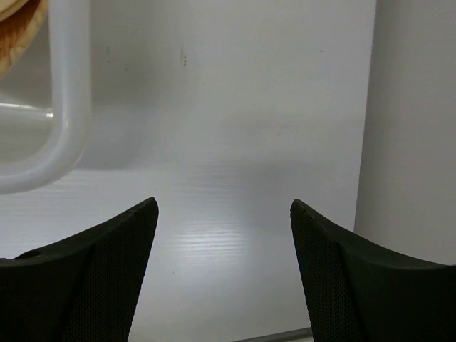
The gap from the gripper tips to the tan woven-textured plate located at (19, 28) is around 20.1 centimetres.
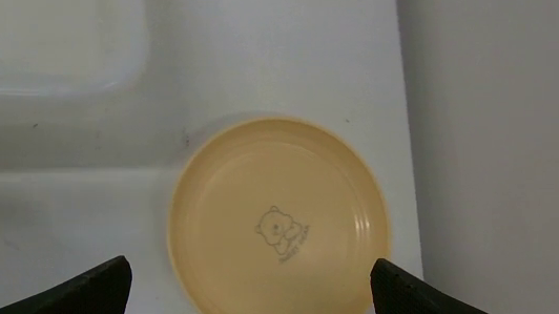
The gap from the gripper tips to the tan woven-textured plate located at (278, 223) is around 22.2 centimetres.
